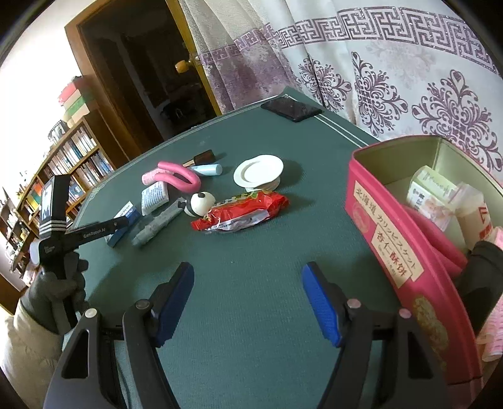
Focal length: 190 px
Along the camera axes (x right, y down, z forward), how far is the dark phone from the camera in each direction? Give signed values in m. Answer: [0.105, -0.230, 0.376]
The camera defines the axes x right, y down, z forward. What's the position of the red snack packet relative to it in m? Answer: [-0.009, -0.003, 0.205]
